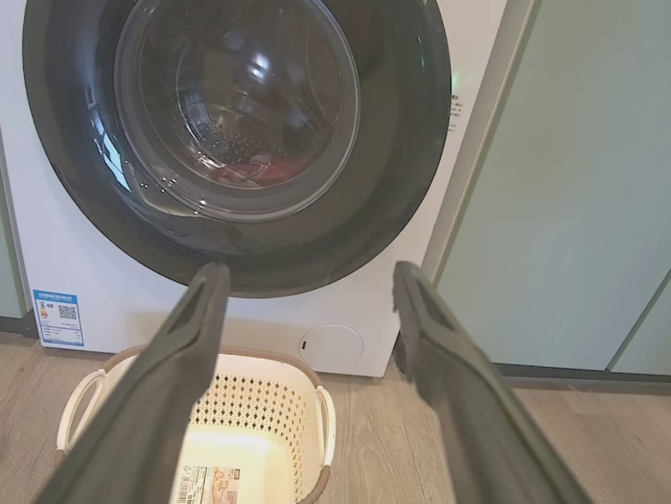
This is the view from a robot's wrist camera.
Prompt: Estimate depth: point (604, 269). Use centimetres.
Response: Roughly 70 centimetres.

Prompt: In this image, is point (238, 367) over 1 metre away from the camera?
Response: No.

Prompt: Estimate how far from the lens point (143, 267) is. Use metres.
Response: Roughly 0.62 metres.

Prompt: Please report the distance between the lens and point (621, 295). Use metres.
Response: Roughly 0.74 metres.

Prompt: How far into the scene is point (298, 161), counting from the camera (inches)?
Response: Roughly 22 inches.

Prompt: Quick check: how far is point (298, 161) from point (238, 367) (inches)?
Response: Roughly 12 inches.

